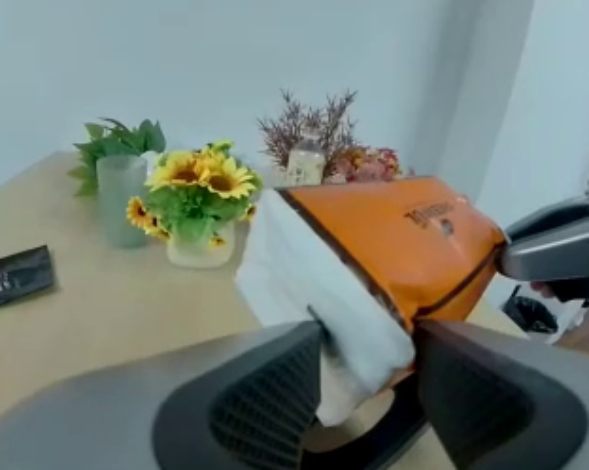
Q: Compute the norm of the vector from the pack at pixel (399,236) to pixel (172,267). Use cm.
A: 40.8
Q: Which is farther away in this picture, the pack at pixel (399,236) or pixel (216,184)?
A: pixel (216,184)
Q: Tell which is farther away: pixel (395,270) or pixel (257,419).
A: pixel (395,270)
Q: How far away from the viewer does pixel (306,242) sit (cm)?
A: 11.9
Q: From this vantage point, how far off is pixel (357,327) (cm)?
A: 11.2
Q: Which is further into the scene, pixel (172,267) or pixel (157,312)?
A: pixel (172,267)
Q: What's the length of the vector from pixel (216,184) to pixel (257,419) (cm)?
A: 36.6
